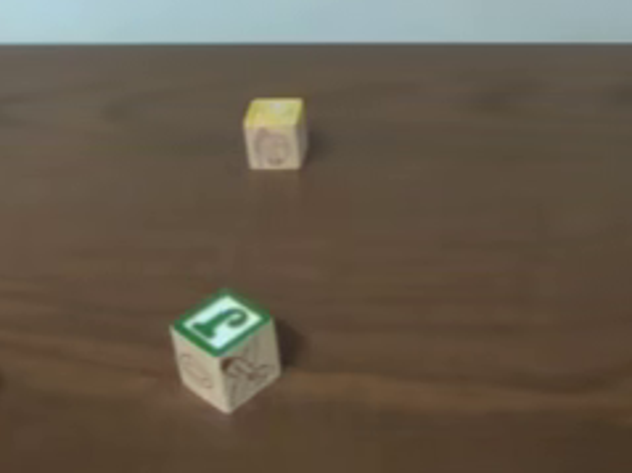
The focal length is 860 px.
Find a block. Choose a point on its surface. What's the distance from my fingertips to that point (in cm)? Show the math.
Where the fingertips would meet: pixel (381, 467), depth: about 9.5 cm
Block: pixel (223, 336), depth: about 32.9 cm
Forward = object depth - fingertip depth = 32.9 - 9.5 = 23.4 cm
Right of the fingertips: about -6.1 cm
Down from the fingertips: about 3.6 cm
Total distance = sqrt(forward^2 + right^2 + down^2) = sqrt(23.4^2 + (-6.1)^2 + 3.6^2) = 24.4 cm
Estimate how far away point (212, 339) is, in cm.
32.7
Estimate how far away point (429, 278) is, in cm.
39.9
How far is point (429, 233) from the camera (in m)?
0.429
